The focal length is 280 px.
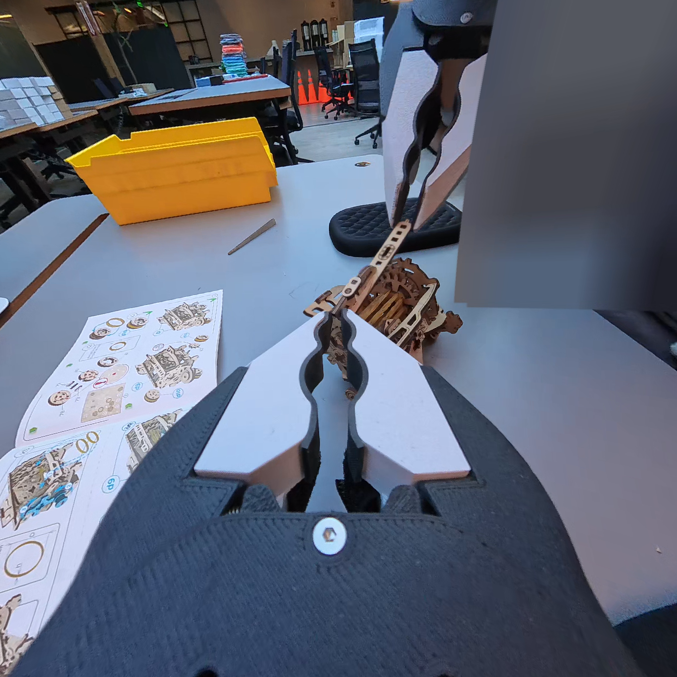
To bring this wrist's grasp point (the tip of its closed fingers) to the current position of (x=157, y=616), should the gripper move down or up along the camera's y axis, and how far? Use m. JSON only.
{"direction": "down", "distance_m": 0.055}

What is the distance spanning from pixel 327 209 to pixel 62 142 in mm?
3302

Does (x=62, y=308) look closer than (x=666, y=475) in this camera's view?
No

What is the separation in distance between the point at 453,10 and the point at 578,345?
241 mm

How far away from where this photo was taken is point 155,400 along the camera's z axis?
0.220 m

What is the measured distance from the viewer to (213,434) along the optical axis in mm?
73

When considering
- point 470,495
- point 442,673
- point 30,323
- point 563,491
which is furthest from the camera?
point 30,323

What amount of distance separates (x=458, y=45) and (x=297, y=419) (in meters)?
0.234

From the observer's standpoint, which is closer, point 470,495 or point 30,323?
point 470,495

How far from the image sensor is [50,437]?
0.675 feet

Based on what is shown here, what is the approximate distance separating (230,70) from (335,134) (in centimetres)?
208.3

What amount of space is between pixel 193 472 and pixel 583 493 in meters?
0.198

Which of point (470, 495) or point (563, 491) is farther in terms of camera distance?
point (563, 491)

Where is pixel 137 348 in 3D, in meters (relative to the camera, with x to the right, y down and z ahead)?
(-0.185, 0.009, 0.262)

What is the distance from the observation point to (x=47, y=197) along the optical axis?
8.088ft

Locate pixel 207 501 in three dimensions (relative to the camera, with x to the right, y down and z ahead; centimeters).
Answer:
(-2.7, 3.4, 5.9)

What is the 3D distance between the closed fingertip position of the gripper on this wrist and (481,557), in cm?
12.0

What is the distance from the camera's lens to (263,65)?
475.8 cm

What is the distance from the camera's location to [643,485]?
0.513 feet

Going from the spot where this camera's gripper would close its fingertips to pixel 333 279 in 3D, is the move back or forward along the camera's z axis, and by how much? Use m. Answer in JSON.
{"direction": "forward", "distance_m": 0.170}

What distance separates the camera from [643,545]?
0.138 meters

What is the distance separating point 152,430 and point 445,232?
360mm

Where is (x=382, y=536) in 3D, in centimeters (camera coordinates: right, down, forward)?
(0.8, 3.5, 5.0)

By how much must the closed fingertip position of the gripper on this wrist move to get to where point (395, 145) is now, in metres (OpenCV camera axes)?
(0.036, -0.105, 0.023)

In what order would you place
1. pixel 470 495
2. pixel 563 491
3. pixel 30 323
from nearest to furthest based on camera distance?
pixel 470 495 → pixel 563 491 → pixel 30 323

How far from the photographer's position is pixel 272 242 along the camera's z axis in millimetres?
402

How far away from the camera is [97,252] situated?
16.61 inches
